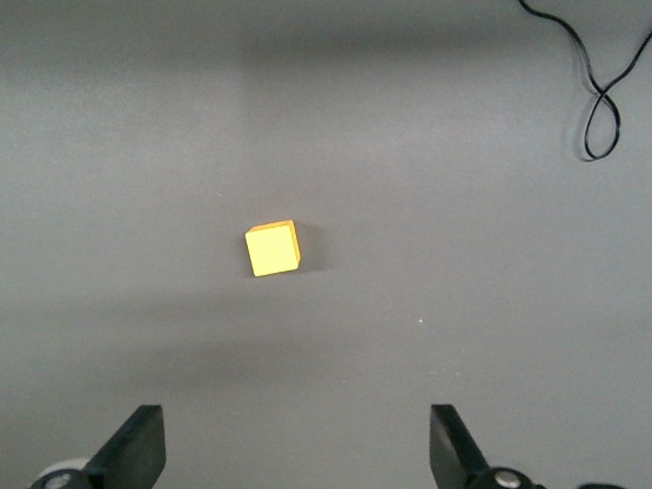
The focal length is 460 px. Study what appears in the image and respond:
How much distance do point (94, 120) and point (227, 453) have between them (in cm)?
45.4

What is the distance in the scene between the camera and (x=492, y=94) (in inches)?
20.60

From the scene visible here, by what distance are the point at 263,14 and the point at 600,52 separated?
378 mm

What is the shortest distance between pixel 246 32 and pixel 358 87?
0.460ft

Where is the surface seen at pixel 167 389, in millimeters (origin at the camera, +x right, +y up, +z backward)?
(-208, -190, -584)

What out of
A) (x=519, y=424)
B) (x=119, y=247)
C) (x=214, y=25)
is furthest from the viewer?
(x=519, y=424)

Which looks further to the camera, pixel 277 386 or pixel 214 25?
pixel 277 386

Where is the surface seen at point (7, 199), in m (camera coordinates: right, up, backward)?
(-0.387, 0.055, -0.543)

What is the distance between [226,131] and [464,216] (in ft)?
0.98

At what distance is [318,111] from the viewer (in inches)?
20.73

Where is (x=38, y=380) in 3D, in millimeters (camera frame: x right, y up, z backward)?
(-380, -179, -582)

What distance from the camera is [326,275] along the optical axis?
55.9cm

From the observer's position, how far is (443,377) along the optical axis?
0.58 metres

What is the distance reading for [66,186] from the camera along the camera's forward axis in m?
0.54

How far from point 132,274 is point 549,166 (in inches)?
20.41

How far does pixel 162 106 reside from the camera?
0.53 metres

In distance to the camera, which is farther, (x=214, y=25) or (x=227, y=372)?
(x=227, y=372)

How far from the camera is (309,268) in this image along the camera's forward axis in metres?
0.56

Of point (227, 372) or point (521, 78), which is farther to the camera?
point (227, 372)

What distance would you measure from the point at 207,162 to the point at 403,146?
23.0 cm

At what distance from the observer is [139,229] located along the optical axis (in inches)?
21.63

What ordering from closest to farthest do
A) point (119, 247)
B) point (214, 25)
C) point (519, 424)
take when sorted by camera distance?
1. point (214, 25)
2. point (119, 247)
3. point (519, 424)

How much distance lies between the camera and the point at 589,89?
0.52m
